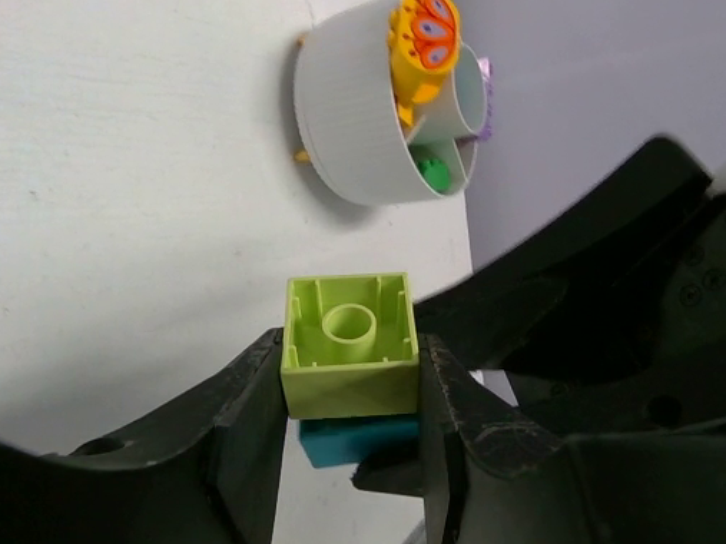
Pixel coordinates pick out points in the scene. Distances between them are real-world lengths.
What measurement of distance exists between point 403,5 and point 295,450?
30.6cm

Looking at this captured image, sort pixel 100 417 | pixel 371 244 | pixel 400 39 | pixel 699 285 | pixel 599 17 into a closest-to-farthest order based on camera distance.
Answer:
pixel 699 285
pixel 100 417
pixel 400 39
pixel 371 244
pixel 599 17

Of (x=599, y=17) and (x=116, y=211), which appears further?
(x=599, y=17)

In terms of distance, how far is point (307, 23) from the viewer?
0.438 m

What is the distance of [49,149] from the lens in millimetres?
265

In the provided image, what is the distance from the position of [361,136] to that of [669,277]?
0.798 feet

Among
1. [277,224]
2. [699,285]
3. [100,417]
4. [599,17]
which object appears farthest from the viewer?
[599,17]

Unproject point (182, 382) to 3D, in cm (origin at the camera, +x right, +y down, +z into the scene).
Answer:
(-10.3, 6.4, 32.3)

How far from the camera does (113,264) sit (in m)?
0.290

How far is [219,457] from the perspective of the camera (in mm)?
82

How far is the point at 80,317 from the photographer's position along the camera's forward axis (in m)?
0.273

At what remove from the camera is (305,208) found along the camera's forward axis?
0.425 meters

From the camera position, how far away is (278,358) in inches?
5.09

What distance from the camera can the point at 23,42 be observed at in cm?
25.7

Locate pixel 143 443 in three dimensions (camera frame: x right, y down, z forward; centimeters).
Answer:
(-2.9, 2.3, 7.6)

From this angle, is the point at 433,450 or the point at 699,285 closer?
the point at 433,450

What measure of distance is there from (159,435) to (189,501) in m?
0.013

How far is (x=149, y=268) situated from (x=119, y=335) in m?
0.040

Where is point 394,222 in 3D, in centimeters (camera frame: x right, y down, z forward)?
(3.0, -4.7, 53.8)

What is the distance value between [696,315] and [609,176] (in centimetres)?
4.8

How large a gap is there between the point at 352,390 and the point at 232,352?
0.238 metres

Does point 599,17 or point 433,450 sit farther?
point 599,17

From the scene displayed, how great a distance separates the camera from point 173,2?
329 millimetres
